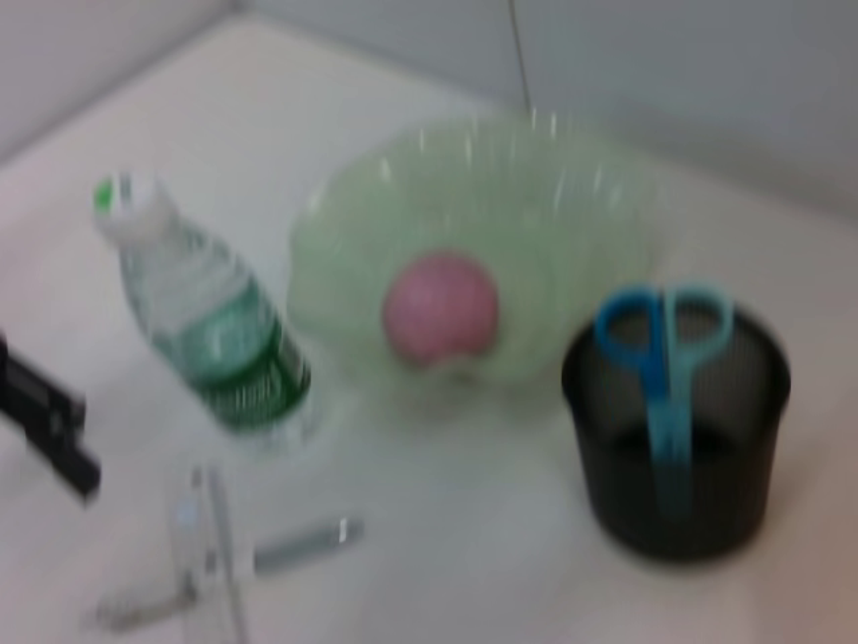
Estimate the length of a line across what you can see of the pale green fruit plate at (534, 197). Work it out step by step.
True size ≈ 21.4 cm
Opposite edges: (292, 247), (654, 251)
Size in the image = √((654 − 292)² + (251 − 247)²) = 362 px
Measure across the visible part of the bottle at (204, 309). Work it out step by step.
True size ≈ 5.6 cm
Opposite edges: (158, 351), (249, 271)
Size in the image = √((249 − 158)² + (351 − 271)²) = 121 px
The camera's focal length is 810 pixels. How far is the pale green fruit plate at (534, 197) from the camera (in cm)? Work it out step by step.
Distance = focal length × true size ÷ size in the image = 810 × 21.4 ÷ 362 = 47.9 cm
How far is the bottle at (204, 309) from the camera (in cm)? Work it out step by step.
Distance = focal length × true size ÷ size in the image = 810 × 5.6 ÷ 121 = 37.5 cm
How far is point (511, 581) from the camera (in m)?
0.38
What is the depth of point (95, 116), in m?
0.75
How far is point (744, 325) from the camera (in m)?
0.32
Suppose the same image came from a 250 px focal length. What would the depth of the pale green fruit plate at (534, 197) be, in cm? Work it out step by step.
Distance = focal length × true size ÷ size in the image = 250 × 21.4 ÷ 362 = 14.8 cm
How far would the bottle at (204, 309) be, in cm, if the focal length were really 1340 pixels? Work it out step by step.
Distance = focal length × true size ÷ size in the image = 1340 × 5.6 ÷ 121 = 62.0 cm
